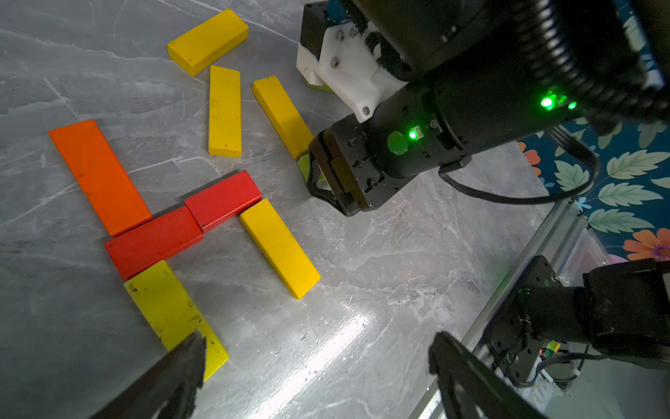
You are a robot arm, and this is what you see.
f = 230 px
Input: Depth reading at the spot at pixel column 444, row 132 (centimetres)? Answer in a sentence.
Output: The distance between the lens and the spot at pixel column 444, row 132 is 12.7 cm.
Input: So how far is the spot at pixel column 592, row 236 from the spot at pixel column 523, row 397 (centimetres)? Answer in a sentence.
Output: Measured point to point, the spot at pixel column 592, row 236 and the spot at pixel column 523, row 397 are 40.9 cm apart.
Input: Looking at this photo, is the spot at pixel column 439, row 282 farther from the camera than the spot at pixel column 592, row 236? Write 1 for yes and 0 for no.
Output: 0
Input: Camera-to-spot at pixel column 102, row 140 range (centimetres)? Answer in a sentence.
Output: In this image, the depth of the spot at pixel column 102, row 140 is roughly 18.8 cm.
Input: At what distance from the camera does the spot at pixel column 460, row 141 appear (centimetres)? Answer in a sentence.
Output: From where the picture was taken, the spot at pixel column 460, row 141 is about 12.4 cm away.
Input: what is distance between the spot at pixel column 444, row 132 and the spot at pixel column 439, row 282
Measure in centimetres. Answer in a sentence.
Output: The vector from the spot at pixel column 444, row 132 to the spot at pixel column 439, row 282 has a length of 23.2 cm.
